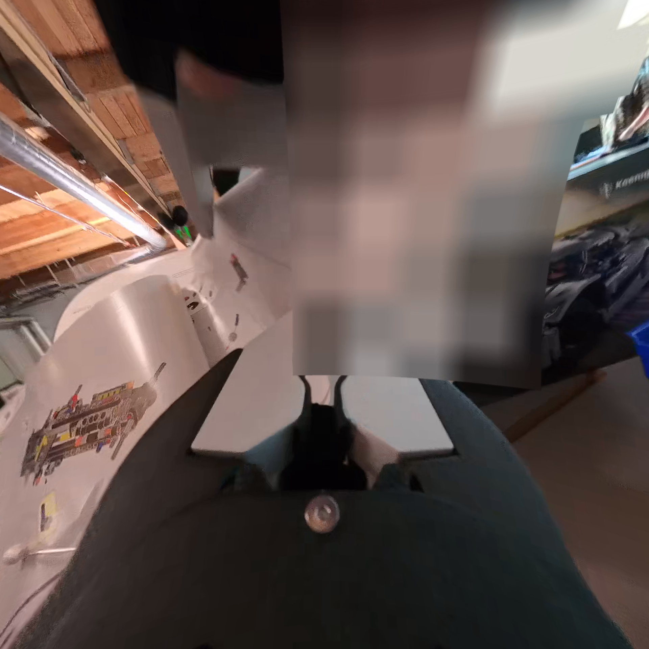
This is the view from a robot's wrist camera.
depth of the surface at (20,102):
90.8 inches
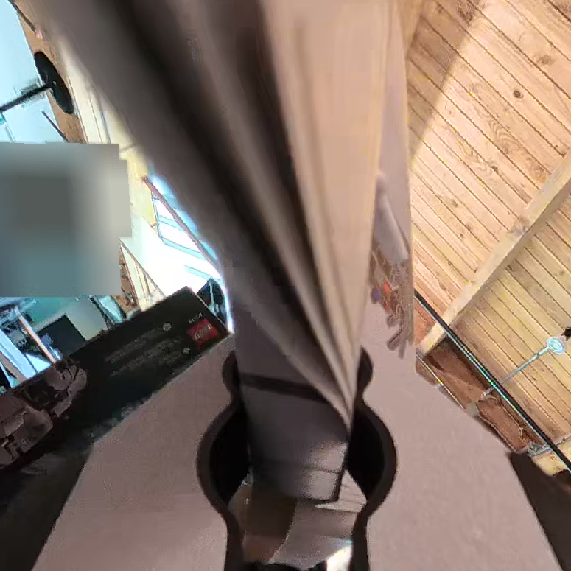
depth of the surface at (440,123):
147.8 inches
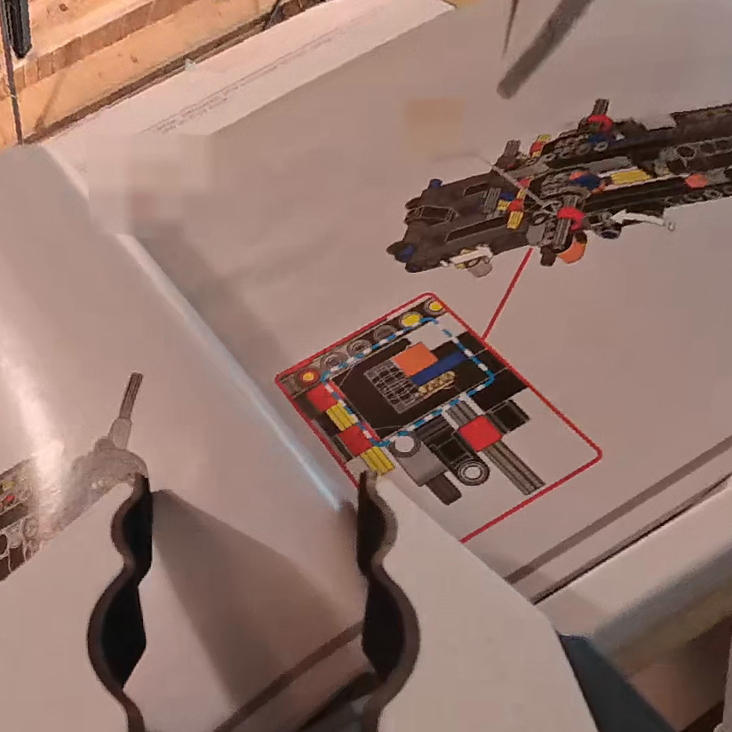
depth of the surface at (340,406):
7.4 inches
